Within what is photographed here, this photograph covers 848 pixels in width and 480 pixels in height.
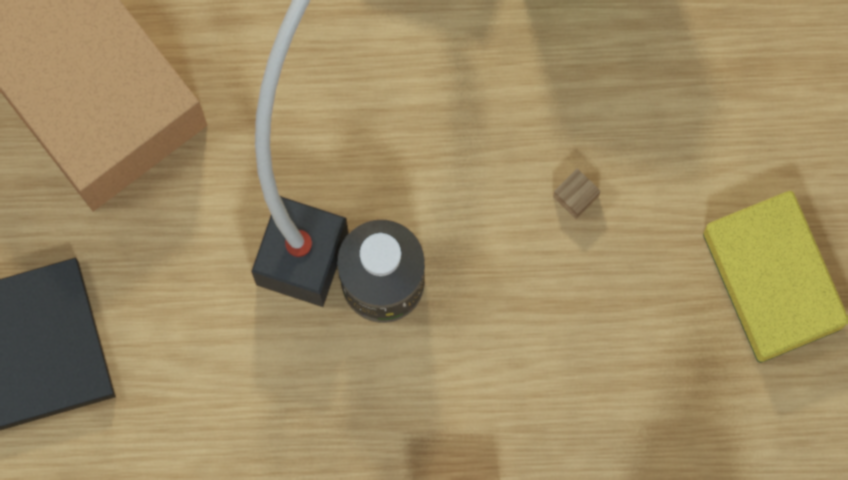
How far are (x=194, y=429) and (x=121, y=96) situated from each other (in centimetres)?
26.9

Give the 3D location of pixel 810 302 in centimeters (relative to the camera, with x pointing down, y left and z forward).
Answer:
(4.9, -30.1, 239.0)

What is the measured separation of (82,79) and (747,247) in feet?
1.749

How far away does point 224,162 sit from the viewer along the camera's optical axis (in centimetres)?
244.9

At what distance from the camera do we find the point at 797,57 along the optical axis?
2462 mm

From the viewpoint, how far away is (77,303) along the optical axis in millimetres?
2408

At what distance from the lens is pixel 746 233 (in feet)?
7.870

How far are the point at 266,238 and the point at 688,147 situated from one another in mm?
351

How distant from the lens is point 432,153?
8.037 ft

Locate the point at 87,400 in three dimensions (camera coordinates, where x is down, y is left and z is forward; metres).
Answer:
(0.125, 0.263, 2.395)

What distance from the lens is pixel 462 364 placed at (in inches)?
95.32

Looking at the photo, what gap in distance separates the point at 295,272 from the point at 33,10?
0.288 m

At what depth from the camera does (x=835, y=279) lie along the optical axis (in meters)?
2.432

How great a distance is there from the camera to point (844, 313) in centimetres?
238.8

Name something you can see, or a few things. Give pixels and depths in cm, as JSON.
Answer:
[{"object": "cube", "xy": [576, 193], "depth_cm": 241.7}, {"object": "sponge", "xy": [775, 276], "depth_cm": 239.3}]
